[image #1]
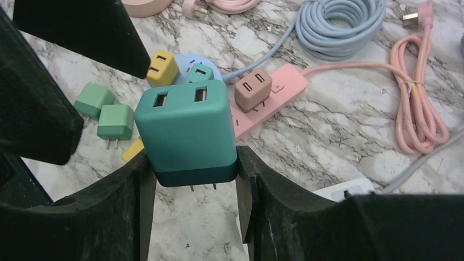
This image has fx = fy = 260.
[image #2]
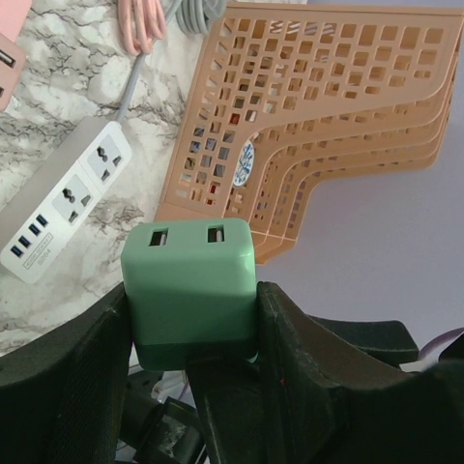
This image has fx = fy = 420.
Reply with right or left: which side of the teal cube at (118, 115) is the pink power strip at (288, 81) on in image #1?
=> right
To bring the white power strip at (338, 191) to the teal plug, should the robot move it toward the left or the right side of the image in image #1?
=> left
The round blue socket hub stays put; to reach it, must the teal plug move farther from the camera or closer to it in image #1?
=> farther
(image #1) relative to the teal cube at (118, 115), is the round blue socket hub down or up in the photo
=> up
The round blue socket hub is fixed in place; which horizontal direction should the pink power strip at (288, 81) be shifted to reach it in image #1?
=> left
